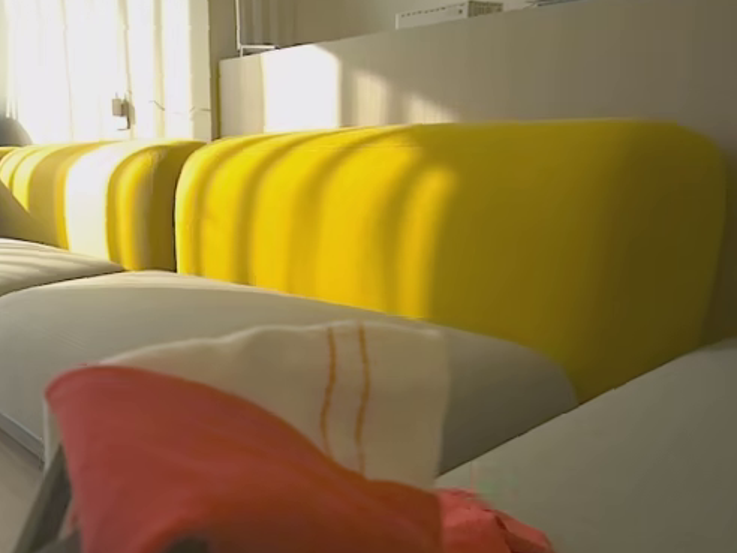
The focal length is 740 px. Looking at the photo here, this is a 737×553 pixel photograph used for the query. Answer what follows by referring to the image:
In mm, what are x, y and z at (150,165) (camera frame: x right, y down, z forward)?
(-596, -319, 2014)

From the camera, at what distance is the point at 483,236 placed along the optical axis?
4.394 ft

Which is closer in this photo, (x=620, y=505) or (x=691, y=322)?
(x=620, y=505)

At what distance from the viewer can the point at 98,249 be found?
216.7 cm

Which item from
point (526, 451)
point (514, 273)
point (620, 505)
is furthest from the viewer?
point (514, 273)

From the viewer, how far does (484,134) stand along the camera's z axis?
1.430 metres

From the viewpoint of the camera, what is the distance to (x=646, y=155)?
129.1 cm

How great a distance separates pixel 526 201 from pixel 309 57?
926 millimetres

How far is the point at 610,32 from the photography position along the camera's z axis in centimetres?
153.1

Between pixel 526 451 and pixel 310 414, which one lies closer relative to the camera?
pixel 310 414

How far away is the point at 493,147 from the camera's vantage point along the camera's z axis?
4.554 feet

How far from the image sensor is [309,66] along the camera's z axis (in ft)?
6.600

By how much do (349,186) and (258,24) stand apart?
1.121 metres

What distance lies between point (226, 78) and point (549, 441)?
169.7 cm

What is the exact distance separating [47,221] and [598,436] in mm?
2079

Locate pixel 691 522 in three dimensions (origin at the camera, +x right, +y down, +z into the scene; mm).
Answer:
(257, 204, 684)

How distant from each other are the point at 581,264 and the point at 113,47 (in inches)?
78.18

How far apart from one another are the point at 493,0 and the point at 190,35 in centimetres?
87.7

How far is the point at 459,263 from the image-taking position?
4.472 feet

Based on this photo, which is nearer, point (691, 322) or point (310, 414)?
point (310, 414)

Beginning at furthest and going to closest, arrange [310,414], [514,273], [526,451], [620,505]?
1. [514,273]
2. [526,451]
3. [620,505]
4. [310,414]

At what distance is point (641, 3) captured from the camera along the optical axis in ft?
4.878

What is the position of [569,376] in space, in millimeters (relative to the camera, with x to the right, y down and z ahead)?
(296, 158, 1261)
